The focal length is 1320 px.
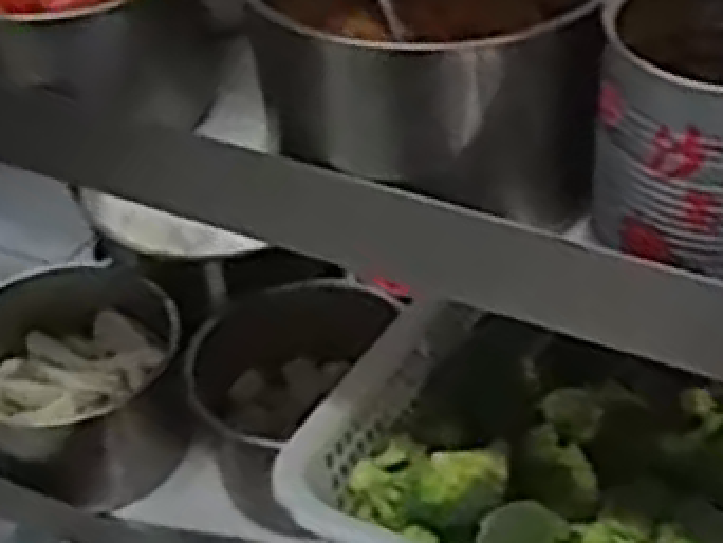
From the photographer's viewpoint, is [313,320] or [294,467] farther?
[313,320]

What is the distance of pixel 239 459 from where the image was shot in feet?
2.98

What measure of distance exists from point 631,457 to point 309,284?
288mm

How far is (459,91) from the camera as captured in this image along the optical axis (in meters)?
0.53

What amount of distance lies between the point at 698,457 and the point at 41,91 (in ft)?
1.30

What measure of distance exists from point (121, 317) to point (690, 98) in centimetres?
54.8

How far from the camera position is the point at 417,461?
2.443 ft

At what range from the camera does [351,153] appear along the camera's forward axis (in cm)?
57.8

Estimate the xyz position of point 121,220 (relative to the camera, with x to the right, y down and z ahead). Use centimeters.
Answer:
(-17.4, -3.5, 100.1)

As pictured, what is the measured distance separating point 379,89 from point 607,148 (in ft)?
0.32

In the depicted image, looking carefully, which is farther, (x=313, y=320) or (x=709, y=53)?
(x=313, y=320)

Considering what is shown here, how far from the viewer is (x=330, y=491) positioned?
0.72 metres

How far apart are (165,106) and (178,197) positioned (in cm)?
4.9

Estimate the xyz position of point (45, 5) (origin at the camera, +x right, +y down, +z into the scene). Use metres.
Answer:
(-0.137, -0.115, 0.612)

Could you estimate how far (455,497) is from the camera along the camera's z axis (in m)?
0.69

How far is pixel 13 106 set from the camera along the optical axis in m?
0.63

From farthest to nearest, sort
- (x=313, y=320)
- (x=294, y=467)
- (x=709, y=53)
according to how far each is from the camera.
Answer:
(x=313, y=320) > (x=294, y=467) > (x=709, y=53)

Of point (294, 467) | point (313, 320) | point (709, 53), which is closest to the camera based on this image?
point (709, 53)

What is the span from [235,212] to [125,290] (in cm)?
29.0

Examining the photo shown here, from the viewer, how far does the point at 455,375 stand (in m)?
0.81

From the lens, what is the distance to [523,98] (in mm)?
556

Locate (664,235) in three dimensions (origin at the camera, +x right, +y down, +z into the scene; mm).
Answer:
(118, -14, 510)
